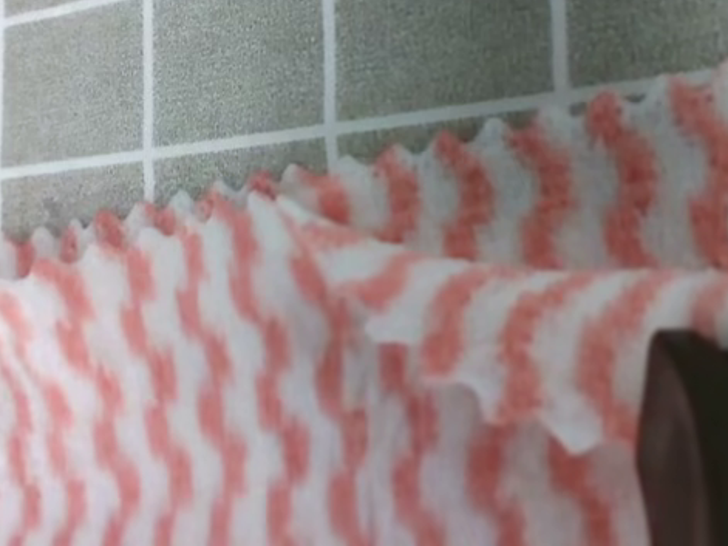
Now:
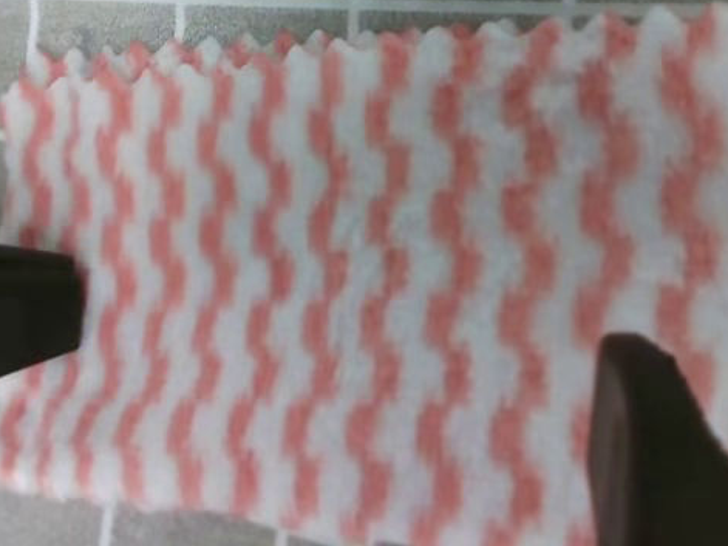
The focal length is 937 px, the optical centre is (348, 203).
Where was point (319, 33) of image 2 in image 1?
[293, 167]
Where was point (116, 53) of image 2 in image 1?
[84, 225]
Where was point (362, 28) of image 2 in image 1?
[341, 154]
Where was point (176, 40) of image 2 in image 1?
[147, 200]
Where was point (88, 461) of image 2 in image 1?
out of view
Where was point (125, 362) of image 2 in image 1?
out of view
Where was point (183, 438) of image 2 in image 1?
out of view
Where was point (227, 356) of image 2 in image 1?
out of view
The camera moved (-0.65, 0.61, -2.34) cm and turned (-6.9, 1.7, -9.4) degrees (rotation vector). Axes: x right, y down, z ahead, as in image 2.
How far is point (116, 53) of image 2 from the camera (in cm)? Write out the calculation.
Match in image 1: (84, 225)
Lens distortion: small
Without the rotation = (84, 225) rotated by (6.9, -1.7, 9.4) degrees = (61, 65)
Shift in x = 61 − 116 = -55 px
Pixels from centre = 61 − 348 = -287 px
Depth = (focal length × move right − pixels from centre × move ahead) ÷ shift = (937 × (-0.65) − (-287) × (-2.34)) ÷ (-55) = (-609.05 − 671.58) ÷ (-55) = -1280.63 ÷ (-55) = 23.3 cm
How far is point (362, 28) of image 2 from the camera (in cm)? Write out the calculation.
Match in image 1: (341, 154)
Lens distortion: small
Without the rotation = (341, 154) rotated by (6.9, -1.7, 9.4) degrees = (331, 37)
Shift in x = 331 − 362 = -31 px
Pixels from centre = 331 − 348 = -17 px
Depth = (focal length × move right − pixels from centre × move ahead) ÷ shift = (937 × (-0.65) − (-17) × (-2.34)) ÷ (-31) = (-609.05 − 39.78) ÷ (-31) = -648.83 ÷ (-31) = 20.9 cm
